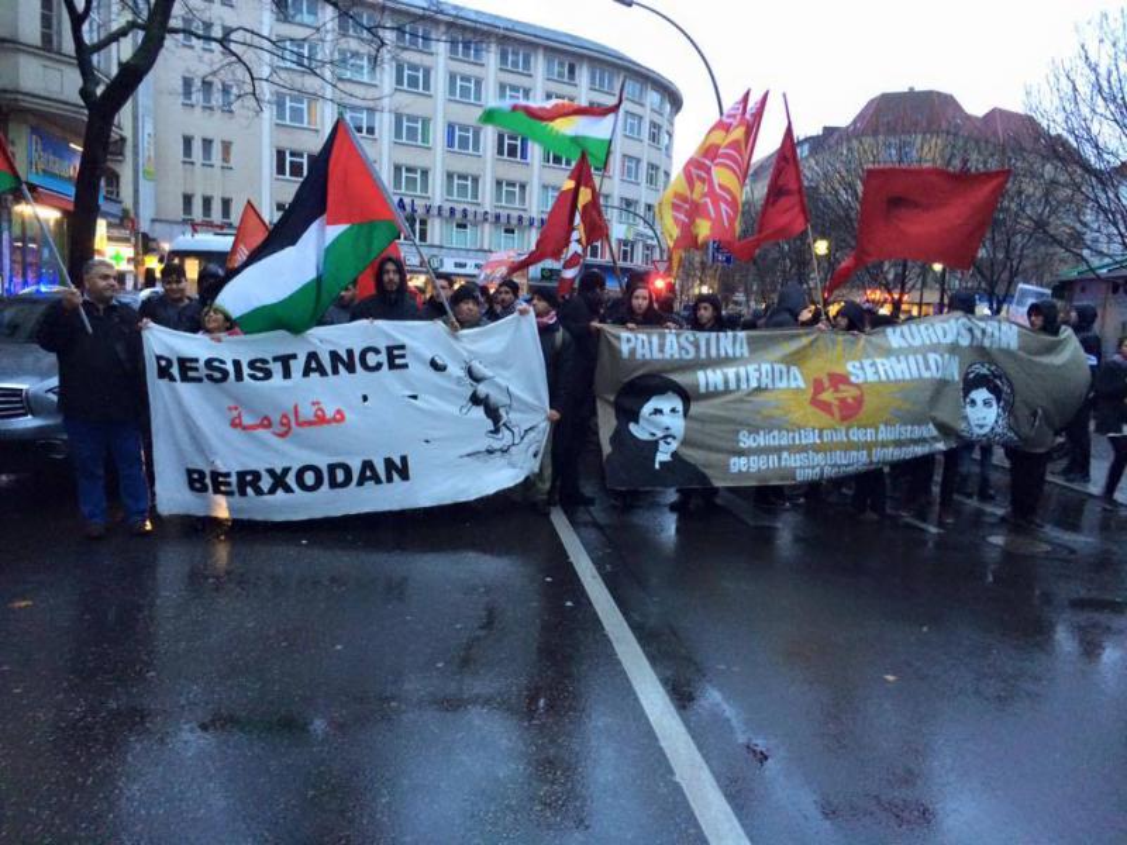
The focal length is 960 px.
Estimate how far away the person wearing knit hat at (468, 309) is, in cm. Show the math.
Edge pixels: (468, 284), (468, 328)
Physical size ≈ 37.2 cm
Size in the image = 328 − 284 = 44 px
Depth = focal length × physical size / size in the image = 960 × 37.2 / 44 = 811.6 cm
